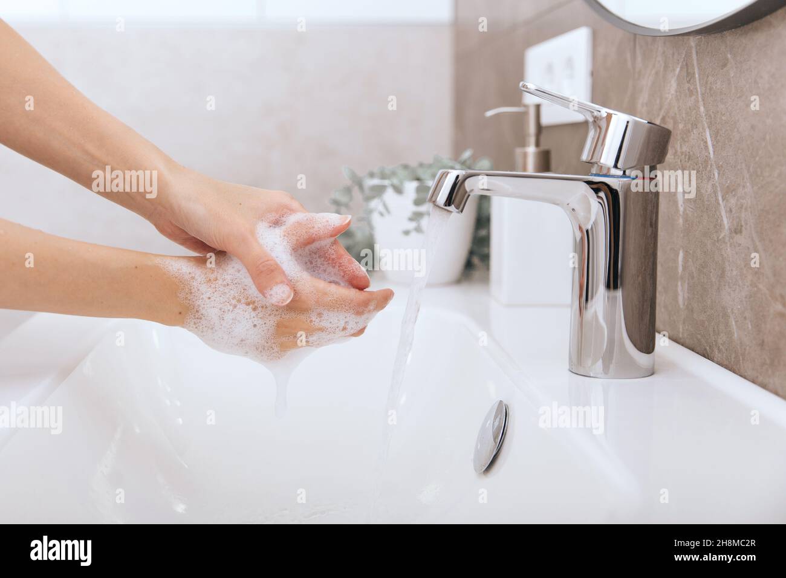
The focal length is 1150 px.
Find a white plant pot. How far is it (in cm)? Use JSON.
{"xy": [415, 240], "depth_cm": 107.8}
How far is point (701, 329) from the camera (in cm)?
78.3
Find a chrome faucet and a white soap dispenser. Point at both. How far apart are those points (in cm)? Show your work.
Chrome faucet: at (596, 233), depth ~ 74.4 cm
White soap dispenser: at (529, 233), depth ~ 95.5 cm
Difference in the image plane ~ 2.0 cm
Depth difference = 95.5 - 74.4 = 21.1 cm
Distance = sqrt(difference in the image plane**2 + depth difference**2) = sqrt(2.0**2 + 21.1**2) = 21.2 cm
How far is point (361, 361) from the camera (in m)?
0.952
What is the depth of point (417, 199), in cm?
106.3
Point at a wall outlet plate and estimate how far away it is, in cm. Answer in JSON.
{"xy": [560, 72], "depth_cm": 101.7}
